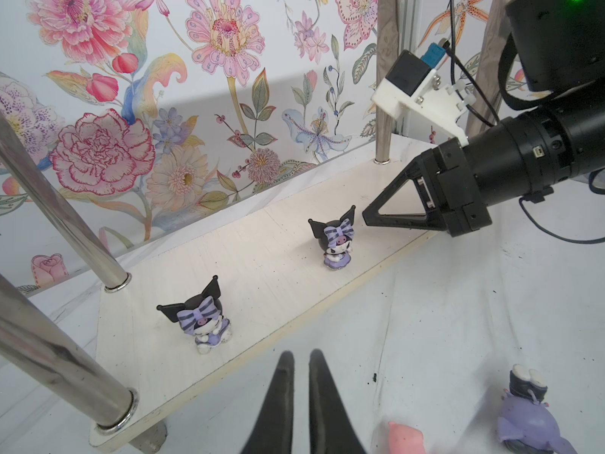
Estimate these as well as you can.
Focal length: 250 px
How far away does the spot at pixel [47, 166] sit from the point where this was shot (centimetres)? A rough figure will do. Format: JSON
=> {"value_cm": 41}
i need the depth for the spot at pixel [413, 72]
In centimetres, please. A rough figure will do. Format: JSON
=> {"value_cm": 21}
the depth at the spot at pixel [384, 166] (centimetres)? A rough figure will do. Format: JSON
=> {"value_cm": 47}
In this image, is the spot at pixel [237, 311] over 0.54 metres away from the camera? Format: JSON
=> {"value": false}
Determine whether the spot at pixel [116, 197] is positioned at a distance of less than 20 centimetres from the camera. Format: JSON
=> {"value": false}
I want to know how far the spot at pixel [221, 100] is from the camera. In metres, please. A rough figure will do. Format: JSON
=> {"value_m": 0.52}
